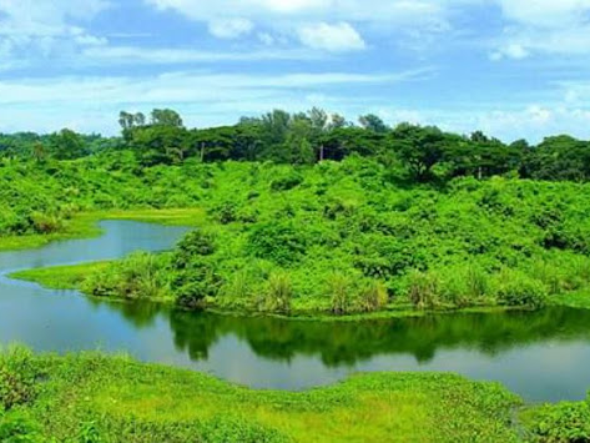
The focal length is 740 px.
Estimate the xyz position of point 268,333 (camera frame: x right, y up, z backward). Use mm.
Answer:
(-1002, -4316, -28597)

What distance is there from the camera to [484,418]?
63.3 feet

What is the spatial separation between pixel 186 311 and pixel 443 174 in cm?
3555

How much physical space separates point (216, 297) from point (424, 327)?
360 inches

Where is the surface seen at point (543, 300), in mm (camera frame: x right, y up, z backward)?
(11066, -3506, -32600)

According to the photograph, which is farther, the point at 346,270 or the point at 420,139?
the point at 420,139

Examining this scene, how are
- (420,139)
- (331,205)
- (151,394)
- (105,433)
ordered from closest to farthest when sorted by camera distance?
(105,433)
(151,394)
(331,205)
(420,139)

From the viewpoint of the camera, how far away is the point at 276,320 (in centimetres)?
3037

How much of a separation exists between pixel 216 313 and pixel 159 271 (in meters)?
4.89

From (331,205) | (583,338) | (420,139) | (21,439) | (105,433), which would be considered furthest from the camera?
(420,139)

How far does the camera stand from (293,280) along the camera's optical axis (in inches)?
1297

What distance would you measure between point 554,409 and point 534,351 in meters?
7.98

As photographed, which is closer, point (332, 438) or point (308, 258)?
point (332, 438)

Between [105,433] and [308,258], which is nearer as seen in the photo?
[105,433]

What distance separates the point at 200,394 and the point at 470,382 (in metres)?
8.05

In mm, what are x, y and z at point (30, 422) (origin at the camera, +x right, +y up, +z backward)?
(-4752, -3615, -13595)

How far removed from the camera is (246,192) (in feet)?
233

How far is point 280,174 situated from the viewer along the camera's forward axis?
237ft

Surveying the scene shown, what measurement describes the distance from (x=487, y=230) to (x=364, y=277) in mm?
9942

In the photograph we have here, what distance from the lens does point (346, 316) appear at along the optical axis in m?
30.6

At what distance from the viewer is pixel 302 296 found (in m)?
32.1

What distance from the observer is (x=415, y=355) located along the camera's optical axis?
26.0 m

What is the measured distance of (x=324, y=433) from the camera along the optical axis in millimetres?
18626
